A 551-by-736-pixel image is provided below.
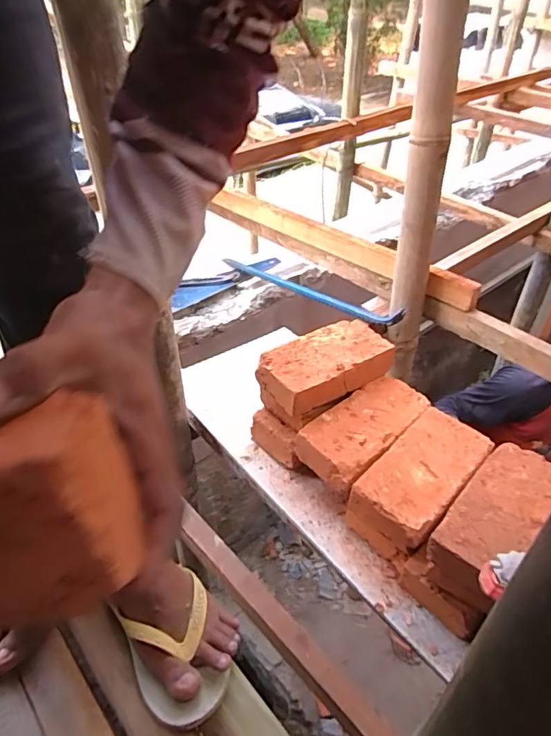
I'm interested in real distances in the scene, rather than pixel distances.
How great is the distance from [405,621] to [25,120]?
25.87 inches

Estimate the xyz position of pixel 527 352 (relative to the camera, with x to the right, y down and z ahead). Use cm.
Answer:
(53.2, -3.3, 103.1)

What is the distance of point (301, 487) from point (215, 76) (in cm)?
59.8

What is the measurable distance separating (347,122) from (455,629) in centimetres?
205.8

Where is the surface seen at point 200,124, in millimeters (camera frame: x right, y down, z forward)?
(-44, -143, 295)

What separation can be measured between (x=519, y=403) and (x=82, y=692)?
1221 mm

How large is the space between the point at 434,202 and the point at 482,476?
636mm

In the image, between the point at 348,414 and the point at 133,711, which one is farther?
the point at 348,414

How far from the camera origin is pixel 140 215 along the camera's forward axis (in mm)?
286

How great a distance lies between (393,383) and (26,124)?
600 mm

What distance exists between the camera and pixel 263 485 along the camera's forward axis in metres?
0.774

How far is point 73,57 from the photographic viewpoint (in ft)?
1.636

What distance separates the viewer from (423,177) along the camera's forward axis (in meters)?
1.002

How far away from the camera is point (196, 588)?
0.596 metres

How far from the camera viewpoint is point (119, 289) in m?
0.266

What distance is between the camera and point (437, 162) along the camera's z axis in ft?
3.103

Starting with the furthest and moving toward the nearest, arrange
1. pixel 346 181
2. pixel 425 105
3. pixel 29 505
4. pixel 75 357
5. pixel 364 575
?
pixel 346 181, pixel 425 105, pixel 364 575, pixel 75 357, pixel 29 505

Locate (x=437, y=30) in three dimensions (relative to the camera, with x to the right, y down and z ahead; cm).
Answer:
(28.2, -58.4, 85.7)

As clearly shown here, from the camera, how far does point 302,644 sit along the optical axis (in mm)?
696

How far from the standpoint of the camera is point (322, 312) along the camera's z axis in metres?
1.565

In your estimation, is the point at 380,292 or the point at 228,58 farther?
the point at 380,292

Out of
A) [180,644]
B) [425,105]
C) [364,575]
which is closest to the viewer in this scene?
[180,644]

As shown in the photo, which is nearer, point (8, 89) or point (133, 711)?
point (8, 89)
